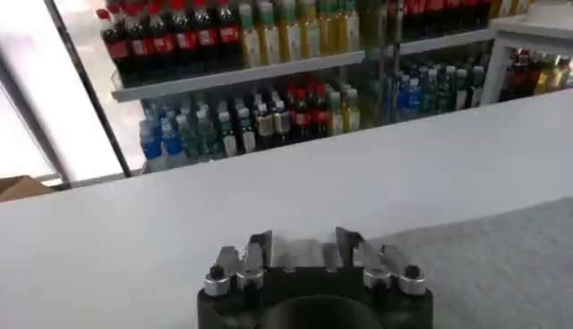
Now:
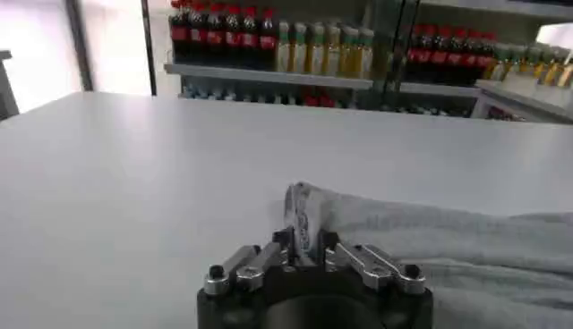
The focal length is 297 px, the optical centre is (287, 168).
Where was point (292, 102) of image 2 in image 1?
[275, 97]
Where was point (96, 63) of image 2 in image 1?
[37, 98]
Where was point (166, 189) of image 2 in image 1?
out of view
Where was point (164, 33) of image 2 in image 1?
[100, 53]
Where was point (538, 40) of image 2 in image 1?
out of view
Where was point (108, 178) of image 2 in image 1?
out of view
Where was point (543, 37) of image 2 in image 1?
out of view
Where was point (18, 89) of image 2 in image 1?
out of view
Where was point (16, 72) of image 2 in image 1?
out of view
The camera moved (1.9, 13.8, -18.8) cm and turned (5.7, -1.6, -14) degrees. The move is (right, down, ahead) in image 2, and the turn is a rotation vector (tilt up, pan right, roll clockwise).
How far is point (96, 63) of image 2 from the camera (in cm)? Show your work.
Same point in image 1: (37, 98)
Lens distortion: small
Without the rotation = (37, 98) rotated by (-5.7, 1.6, 14) degrees = (77, 75)
Parallax in x = 77 - 96 = -19 px
Pixels from centre = 77 - 287 = -210 px
Depth = (focal length * move right - pixels from centre * move ahead) / parallax = (297 * 1.9 - (-210) * (-18.8)) / (-19) = (564.3 - 3948) / (-19) = -3383.7 / (-19) = 178.1 cm
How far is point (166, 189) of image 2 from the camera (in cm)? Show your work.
Same point in image 1: out of view, so can't triangulate
Depth ≈ 27.1 cm
